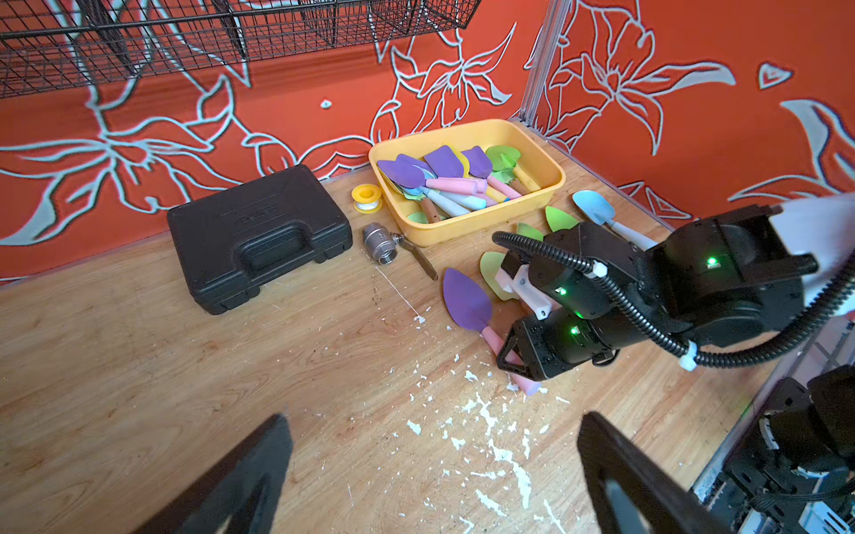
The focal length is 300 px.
How far should I advance the hand so its fingertips are level with the purple-bladed shovel at pixel (466, 301)?
Options: 49.0cm | 33.8cm
Answer:
33.8cm
Work out how far left or right the purple-bladed shovel at pixel (466, 301) is from the claw.
Options: left by 5.5cm | right by 5.5cm
Answer:
right by 5.5cm
